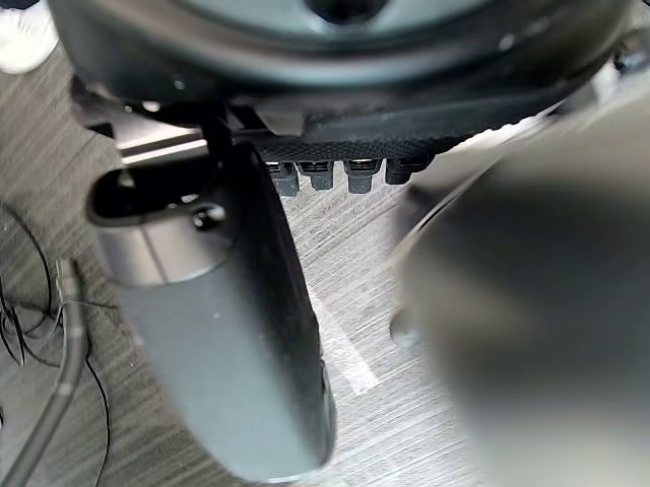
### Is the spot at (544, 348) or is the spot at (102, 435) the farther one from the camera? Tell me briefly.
Looks like the spot at (102, 435).

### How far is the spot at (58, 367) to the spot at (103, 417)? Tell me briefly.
Close to 0.170 m.

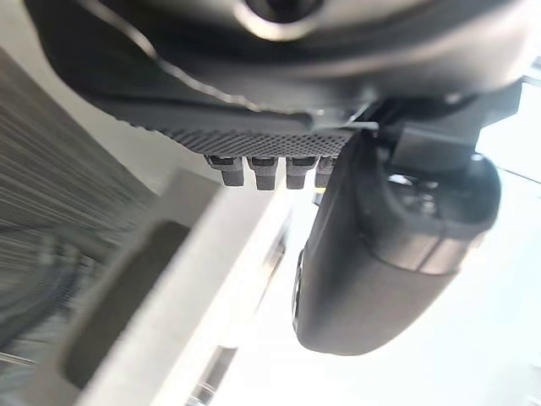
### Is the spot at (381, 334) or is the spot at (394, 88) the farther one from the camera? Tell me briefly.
Looks like the spot at (381, 334).

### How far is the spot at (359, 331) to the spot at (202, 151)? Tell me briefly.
Close to 0.080 m.

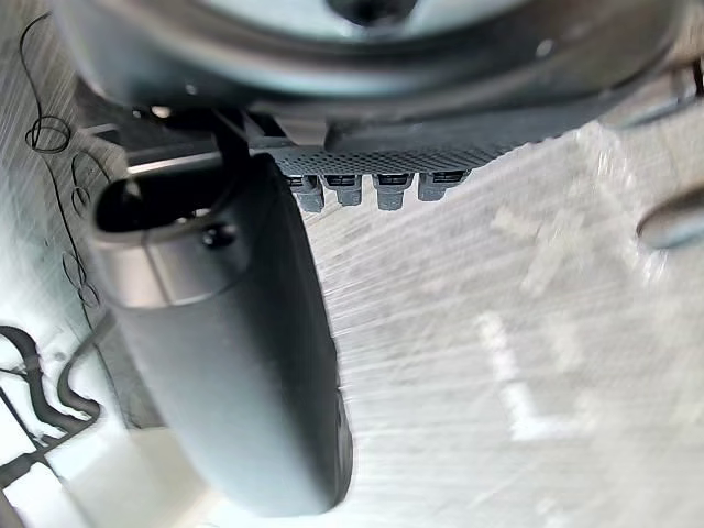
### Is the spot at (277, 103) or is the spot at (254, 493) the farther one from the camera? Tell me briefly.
Looks like the spot at (254, 493).

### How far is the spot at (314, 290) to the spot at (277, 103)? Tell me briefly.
Close to 0.035 m.

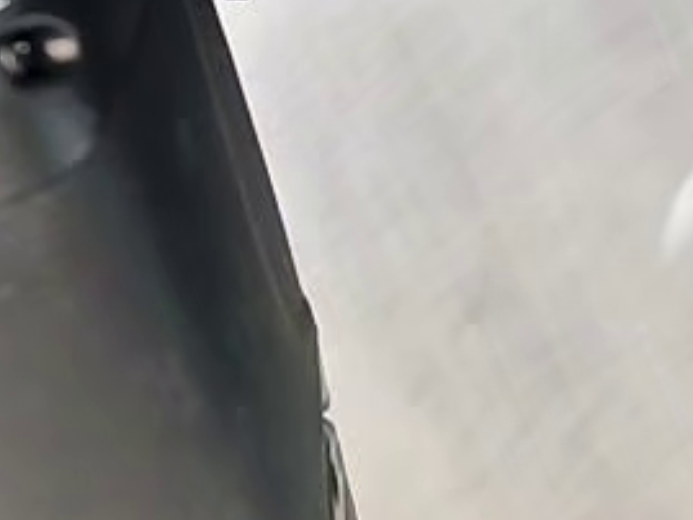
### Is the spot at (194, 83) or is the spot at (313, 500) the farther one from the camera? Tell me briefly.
Looks like the spot at (313, 500).

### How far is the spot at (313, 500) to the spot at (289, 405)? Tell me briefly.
Close to 0.013 m.

